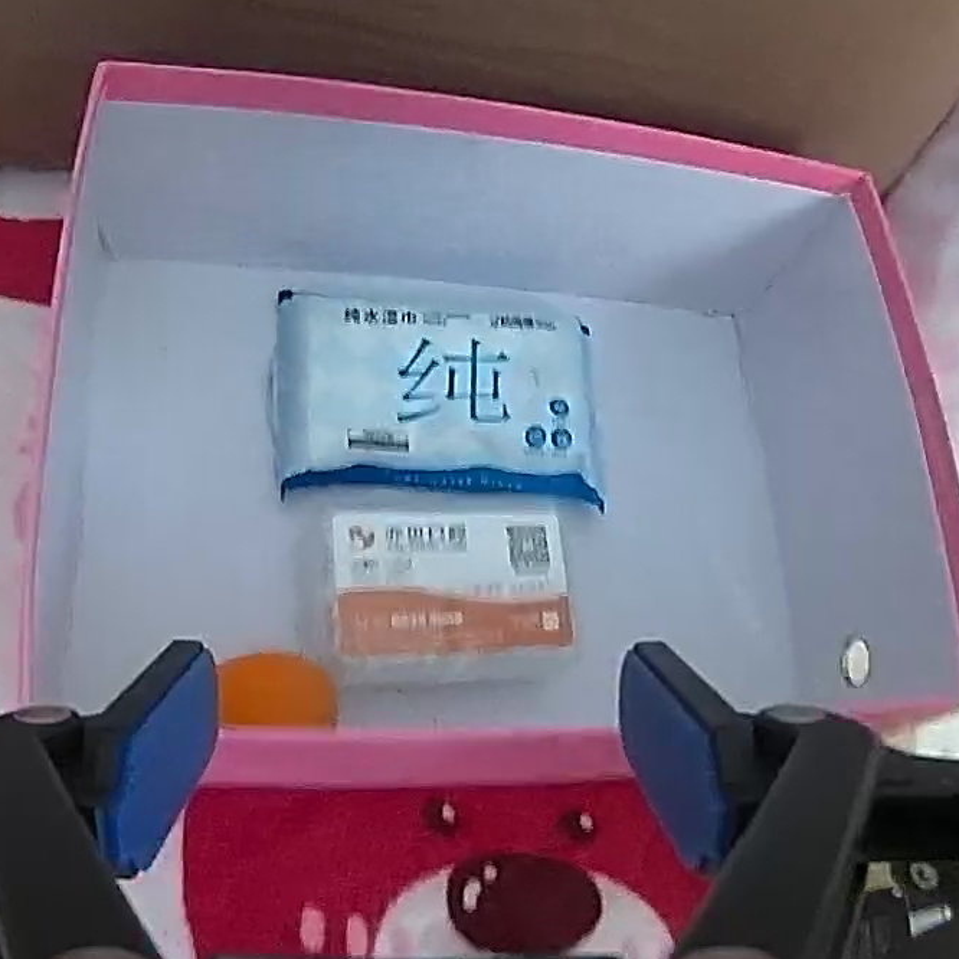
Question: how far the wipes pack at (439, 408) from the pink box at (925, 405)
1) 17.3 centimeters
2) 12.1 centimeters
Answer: 1) 17.3 centimeters

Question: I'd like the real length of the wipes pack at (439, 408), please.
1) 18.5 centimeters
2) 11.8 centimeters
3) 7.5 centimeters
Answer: 2) 11.8 centimeters

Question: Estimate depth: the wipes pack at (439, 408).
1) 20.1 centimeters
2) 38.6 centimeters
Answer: 2) 38.6 centimeters

